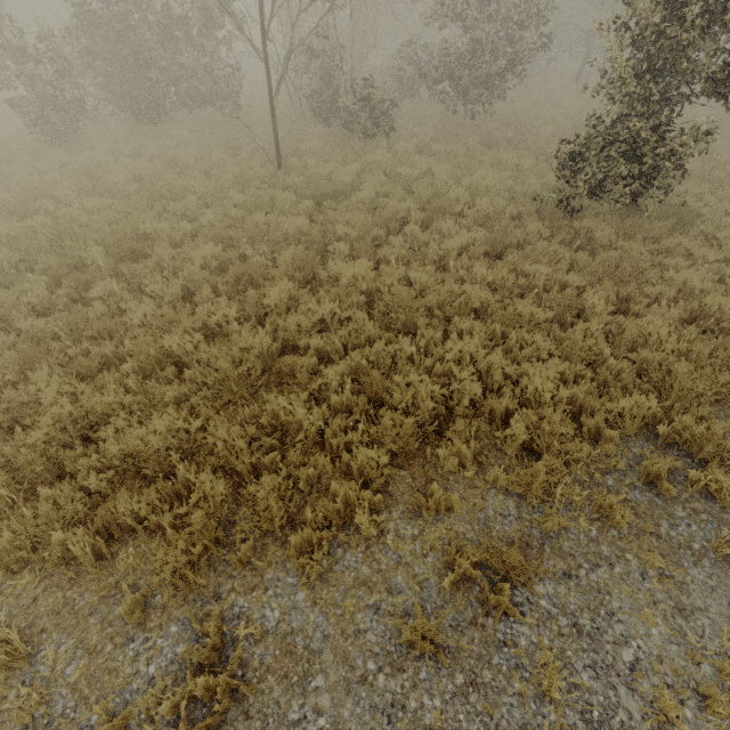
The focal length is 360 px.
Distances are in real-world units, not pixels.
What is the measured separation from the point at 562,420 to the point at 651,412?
3.25ft

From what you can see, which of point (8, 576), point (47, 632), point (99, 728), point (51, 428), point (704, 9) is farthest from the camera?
point (704, 9)

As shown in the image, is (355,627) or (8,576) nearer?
(355,627)

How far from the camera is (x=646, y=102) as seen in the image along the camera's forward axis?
6.34 m

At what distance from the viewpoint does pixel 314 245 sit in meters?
7.87

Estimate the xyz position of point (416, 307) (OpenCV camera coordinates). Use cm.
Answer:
(89, -99, 625)

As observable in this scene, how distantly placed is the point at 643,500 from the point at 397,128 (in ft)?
48.4

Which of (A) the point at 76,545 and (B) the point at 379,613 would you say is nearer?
(B) the point at 379,613

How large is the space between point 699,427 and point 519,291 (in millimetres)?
3307

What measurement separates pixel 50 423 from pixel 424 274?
234 inches

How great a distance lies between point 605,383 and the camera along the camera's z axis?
16.7 ft

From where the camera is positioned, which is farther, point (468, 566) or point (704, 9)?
point (704, 9)

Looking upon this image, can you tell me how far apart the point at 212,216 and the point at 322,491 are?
729 cm

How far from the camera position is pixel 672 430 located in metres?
4.22

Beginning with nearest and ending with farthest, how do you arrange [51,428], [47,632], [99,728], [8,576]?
[99,728], [47,632], [8,576], [51,428]

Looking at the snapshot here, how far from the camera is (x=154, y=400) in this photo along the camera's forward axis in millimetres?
5086

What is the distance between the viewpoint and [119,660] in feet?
9.64

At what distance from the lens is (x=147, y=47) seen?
13.3m

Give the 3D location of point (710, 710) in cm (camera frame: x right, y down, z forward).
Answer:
(250, 250, 264)

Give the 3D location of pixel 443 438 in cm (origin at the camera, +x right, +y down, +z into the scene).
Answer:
(94, 89, 440)

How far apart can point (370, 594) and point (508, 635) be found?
117cm

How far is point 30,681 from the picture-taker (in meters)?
2.86

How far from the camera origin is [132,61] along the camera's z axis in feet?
42.6
